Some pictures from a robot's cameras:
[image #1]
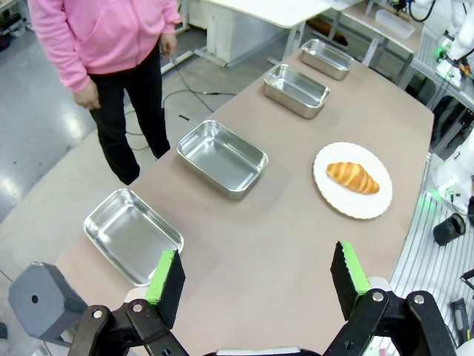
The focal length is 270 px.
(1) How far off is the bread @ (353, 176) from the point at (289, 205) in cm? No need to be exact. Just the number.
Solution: 17
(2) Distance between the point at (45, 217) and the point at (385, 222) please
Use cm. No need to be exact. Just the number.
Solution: 181
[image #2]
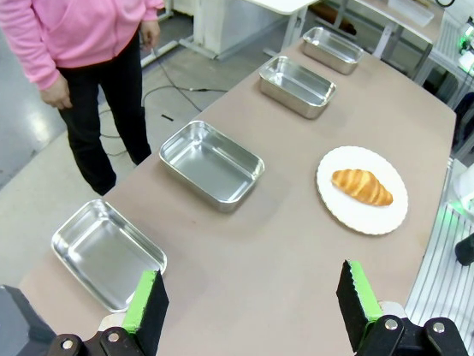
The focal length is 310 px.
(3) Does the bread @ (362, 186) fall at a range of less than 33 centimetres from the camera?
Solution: No.
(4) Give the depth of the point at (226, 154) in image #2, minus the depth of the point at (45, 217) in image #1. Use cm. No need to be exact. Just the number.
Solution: -79
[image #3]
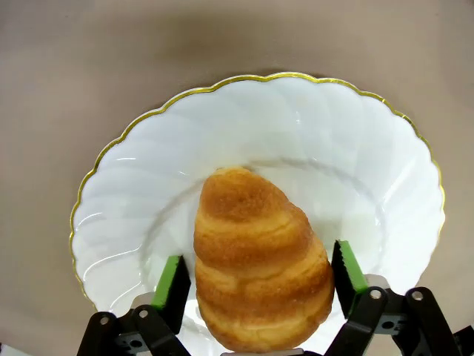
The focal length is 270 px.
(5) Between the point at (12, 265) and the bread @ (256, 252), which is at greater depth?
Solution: point at (12, 265)
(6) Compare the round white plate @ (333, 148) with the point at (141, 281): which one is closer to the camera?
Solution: round white plate @ (333, 148)
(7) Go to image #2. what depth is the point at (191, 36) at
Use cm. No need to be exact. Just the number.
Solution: 237
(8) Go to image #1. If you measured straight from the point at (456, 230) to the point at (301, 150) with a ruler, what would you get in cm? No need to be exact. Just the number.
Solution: 62
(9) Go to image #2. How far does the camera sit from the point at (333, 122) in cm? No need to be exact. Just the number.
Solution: 76
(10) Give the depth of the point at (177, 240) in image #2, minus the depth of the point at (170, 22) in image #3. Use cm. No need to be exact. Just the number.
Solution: 45
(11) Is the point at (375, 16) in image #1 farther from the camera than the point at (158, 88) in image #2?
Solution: No.
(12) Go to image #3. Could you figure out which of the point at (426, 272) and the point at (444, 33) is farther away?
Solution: point at (426, 272)
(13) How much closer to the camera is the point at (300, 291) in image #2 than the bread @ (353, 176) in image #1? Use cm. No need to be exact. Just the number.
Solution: 9
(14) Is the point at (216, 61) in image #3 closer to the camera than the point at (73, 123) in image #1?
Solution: Yes.
